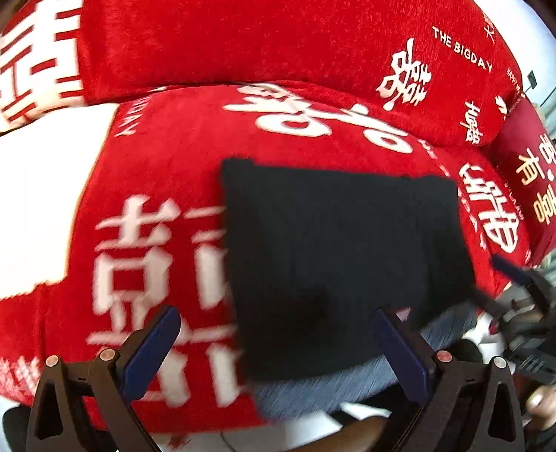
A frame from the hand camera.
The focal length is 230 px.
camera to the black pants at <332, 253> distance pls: Relative to the camera, the black pants at <332, 253> sit at a depth of 159 millimetres.
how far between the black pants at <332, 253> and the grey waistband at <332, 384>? In the real scene, the black pants at <332, 253> and the grey waistband at <332, 384> are separated by 93 millimetres, point to point.
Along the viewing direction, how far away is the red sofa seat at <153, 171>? The distance from the camera to the red sofa seat at <153, 171> comes out to 226 millimetres.
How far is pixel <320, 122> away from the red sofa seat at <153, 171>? Measured in 3D, the distance from pixel <320, 122> to the red sofa seat at <153, 171> is 263 millimetres.
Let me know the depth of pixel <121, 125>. The distance from the camera to pixel <121, 125> comes out to 274 millimetres.
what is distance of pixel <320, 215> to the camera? Along the camera's viewing axis, pixel <320, 215> is 171 millimetres out.
